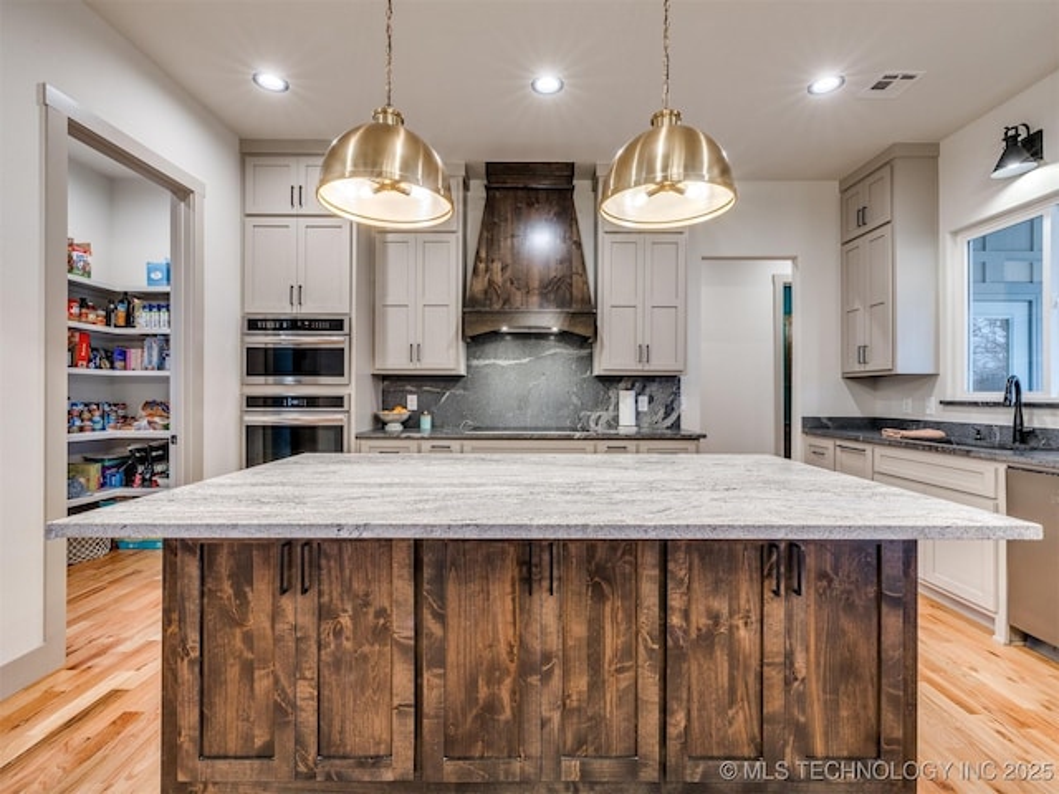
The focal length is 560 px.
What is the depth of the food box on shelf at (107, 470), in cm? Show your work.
Opposite edges: (84, 463), (131, 463)
Physical size ~ 35.2 cm
Apparent size = 131 - 84 = 47 px
Depth = focal length * physical size / apparent size = 560 * 35.2 / 47 = 419.4 cm
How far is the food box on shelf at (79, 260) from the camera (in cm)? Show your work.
Opposite edges: (79, 241), (79, 276)
Physical size ~ 24.6 cm
Apparent size = 276 - 241 = 35 px
Depth = focal length * physical size / apparent size = 560 * 24.6 / 35 = 393.6 cm
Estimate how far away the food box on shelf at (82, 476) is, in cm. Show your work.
Opposite edges: (81, 459), (81, 496)
Physical size ~ 25.9 cm
Apparent size = 496 - 459 = 37 px
Depth = focal length * physical size / apparent size = 560 * 25.9 / 37 = 392.0 cm
